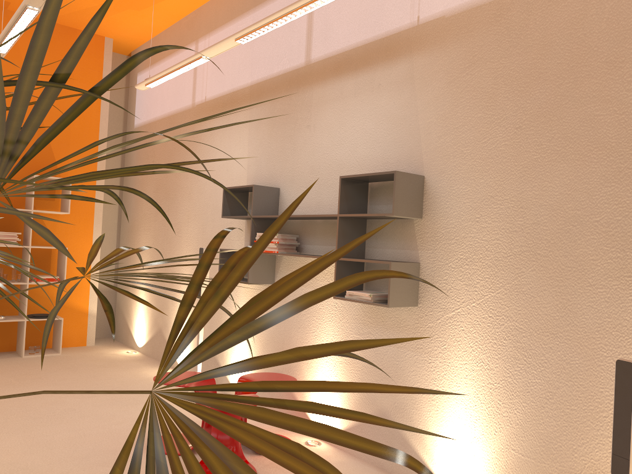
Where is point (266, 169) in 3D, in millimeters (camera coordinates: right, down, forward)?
(-416, -573, 4641)

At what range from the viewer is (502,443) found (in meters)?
2.81

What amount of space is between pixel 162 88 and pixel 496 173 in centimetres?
472

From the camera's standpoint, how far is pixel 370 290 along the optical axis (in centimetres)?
361

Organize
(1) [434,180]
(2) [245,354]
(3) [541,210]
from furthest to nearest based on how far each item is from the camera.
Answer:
(2) [245,354]
(1) [434,180]
(3) [541,210]

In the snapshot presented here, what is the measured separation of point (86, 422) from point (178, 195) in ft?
8.77

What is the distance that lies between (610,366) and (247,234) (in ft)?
10.3

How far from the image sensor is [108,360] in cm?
604

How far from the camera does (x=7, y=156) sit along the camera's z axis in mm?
1069

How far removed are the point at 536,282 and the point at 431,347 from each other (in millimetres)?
769

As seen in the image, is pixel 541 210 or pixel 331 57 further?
pixel 331 57

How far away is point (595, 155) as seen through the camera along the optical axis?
8.29 feet

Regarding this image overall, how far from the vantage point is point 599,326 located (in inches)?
97.3

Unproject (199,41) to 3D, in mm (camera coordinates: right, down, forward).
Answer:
(-1225, -2063, 5762)

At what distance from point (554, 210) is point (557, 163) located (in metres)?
0.23

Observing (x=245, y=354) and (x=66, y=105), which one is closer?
(x=245, y=354)

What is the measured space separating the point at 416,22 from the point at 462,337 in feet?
6.37

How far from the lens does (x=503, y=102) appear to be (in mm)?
2911

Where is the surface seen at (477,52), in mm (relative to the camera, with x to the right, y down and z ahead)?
(902, -1029, 3058)

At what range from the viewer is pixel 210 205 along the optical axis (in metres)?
5.38

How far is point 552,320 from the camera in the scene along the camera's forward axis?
264 centimetres

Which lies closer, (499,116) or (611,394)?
(611,394)

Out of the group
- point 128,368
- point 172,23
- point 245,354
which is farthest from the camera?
point 172,23
